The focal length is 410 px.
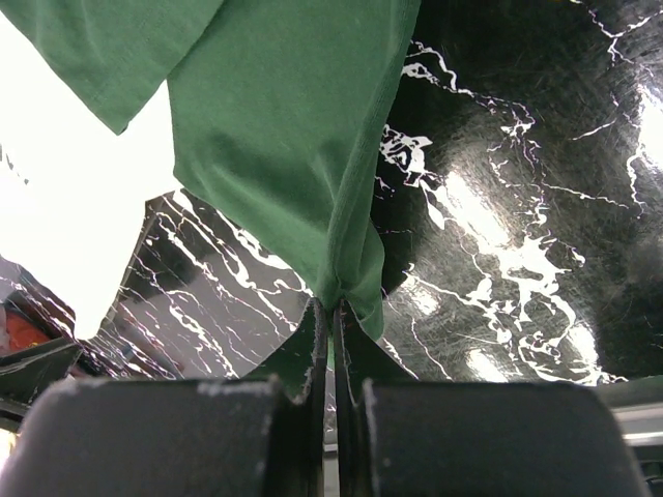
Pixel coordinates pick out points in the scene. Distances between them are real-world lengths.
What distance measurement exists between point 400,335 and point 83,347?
551 millimetres

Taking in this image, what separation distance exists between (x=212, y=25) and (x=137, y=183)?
6.12 inches

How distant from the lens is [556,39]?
0.153m

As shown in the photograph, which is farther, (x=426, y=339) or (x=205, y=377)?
(x=205, y=377)

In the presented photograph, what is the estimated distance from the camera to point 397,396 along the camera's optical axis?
0.033m

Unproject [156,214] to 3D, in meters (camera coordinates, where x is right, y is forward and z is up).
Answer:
(-0.147, 0.332, 0.031)

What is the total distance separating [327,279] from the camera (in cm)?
14.8

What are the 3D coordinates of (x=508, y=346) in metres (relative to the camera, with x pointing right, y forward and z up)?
(0.107, 0.250, -0.058)

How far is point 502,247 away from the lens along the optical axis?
0.698 ft

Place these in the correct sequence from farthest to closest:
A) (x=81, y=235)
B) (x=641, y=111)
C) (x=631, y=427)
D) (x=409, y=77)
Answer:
1. (x=81, y=235)
2. (x=631, y=427)
3. (x=409, y=77)
4. (x=641, y=111)

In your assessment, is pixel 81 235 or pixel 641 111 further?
pixel 81 235

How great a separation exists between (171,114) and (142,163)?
0.061 m

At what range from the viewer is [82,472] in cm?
3.0

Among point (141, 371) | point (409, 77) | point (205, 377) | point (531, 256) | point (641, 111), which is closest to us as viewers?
point (641, 111)

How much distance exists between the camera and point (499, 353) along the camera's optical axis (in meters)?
0.256

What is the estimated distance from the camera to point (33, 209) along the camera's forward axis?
0.418 m

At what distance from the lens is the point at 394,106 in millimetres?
195

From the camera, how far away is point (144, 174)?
30.1 centimetres

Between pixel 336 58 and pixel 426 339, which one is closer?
pixel 336 58

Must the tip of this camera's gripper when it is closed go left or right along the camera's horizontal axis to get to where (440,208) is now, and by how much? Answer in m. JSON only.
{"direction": "right", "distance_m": 0.058}

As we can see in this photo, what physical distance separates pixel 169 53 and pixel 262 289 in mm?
179

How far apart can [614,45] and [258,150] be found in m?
0.175

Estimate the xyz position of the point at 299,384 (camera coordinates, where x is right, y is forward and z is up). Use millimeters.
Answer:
(-6, 73, -24)

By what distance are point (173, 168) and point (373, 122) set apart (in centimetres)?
16.2

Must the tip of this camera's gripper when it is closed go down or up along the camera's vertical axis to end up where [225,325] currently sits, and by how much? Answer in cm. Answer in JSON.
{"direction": "down", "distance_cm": 5.0}

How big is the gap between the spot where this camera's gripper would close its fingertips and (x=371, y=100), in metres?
0.098

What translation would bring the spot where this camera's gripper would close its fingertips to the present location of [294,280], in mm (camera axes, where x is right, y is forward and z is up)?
(-29, 153, -1)
